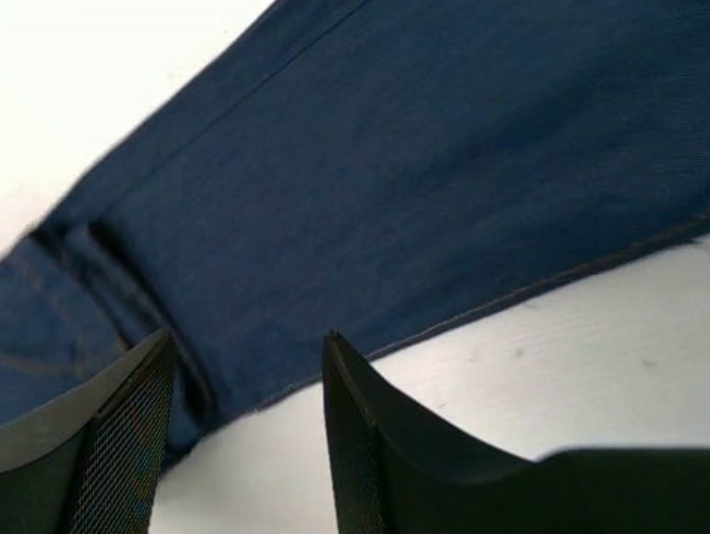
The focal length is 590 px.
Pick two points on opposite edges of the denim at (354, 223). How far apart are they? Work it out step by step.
Physical span ≈ 17.5 cm
Opposite edges: (265, 12), (406, 344)
Span in the image = sqrt((406 - 265)^2 + (344 - 12)^2) = 361 px
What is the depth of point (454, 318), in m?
0.28
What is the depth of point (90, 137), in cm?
36.1
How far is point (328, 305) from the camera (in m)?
0.32
